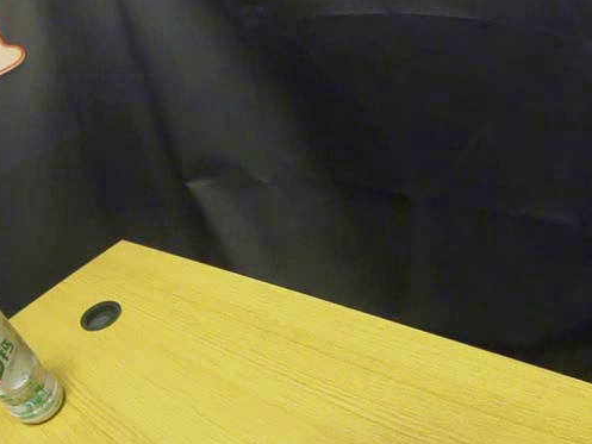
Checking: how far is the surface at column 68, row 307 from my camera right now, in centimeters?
about 43.5 centimeters

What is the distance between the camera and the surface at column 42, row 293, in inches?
about 22.9 inches

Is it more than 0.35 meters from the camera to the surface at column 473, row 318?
yep

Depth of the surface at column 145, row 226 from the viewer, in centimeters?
about 78.1 centimeters

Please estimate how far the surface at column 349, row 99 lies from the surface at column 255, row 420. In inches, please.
about 22.0 inches

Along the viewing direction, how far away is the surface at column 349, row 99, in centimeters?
about 62.0 centimeters

